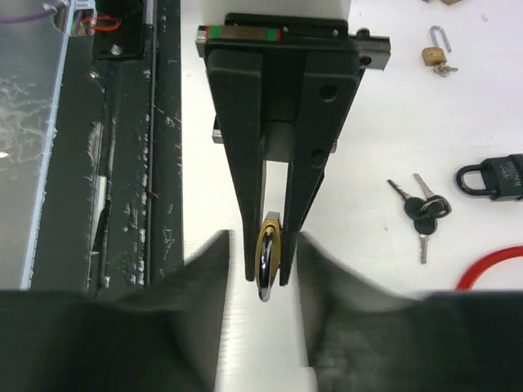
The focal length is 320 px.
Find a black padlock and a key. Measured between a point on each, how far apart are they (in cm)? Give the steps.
Black padlock: at (502, 173), depth ≈ 38.2 cm
Key: at (438, 207), depth ≈ 37.8 cm
Gap across the image ≈ 9.1 cm
Depth gap = 38.2 - 37.8 = 0.4 cm
Total distance = √(gap across the image² + depth gap²) = √(9.1² + 0.4²) = 9.1 cm
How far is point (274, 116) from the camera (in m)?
0.159
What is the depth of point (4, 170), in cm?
38.6
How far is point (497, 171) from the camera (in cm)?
38.4
